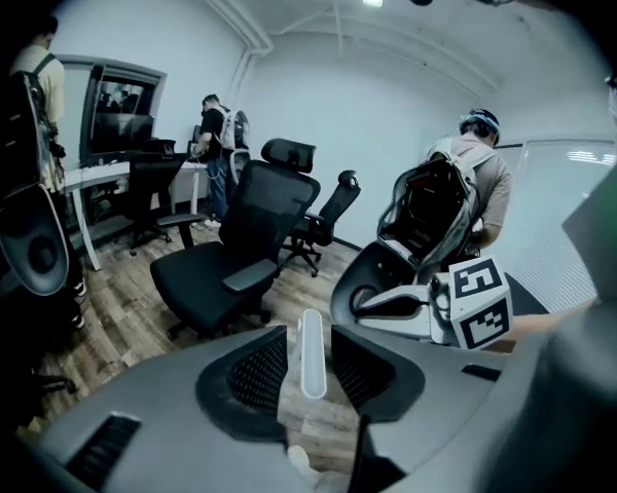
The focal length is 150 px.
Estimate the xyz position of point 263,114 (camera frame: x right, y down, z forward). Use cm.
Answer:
(-75.8, -222.5, 212.6)

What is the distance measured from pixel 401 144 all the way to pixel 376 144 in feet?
1.247

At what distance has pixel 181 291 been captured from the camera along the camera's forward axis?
1.766 feet

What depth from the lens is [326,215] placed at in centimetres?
163.4

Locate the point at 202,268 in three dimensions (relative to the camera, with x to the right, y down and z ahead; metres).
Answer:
(-0.530, 0.106, 0.686)

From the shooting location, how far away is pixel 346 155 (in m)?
2.152

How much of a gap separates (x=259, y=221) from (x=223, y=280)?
0.463m

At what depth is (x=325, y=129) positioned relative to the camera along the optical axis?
207.0cm

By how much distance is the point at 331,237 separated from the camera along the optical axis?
1.567 m

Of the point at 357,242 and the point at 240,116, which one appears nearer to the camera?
the point at 240,116

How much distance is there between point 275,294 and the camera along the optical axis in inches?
51.31

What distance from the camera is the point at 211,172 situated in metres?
1.487

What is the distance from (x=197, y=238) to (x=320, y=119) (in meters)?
2.399

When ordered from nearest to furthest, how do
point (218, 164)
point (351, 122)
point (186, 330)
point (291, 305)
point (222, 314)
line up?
1. point (222, 314)
2. point (186, 330)
3. point (291, 305)
4. point (218, 164)
5. point (351, 122)

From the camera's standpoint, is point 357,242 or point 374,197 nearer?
point 374,197

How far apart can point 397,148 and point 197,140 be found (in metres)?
2.807

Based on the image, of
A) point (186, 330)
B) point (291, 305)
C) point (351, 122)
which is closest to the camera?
point (186, 330)

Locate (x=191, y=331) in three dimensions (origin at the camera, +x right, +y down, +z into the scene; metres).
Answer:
(-0.738, 0.526, 0.769)

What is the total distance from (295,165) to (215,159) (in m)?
1.185

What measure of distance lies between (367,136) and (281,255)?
7.017 feet

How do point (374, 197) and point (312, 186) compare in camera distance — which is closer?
point (312, 186)

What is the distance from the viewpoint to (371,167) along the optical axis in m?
2.125

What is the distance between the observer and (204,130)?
118.3cm
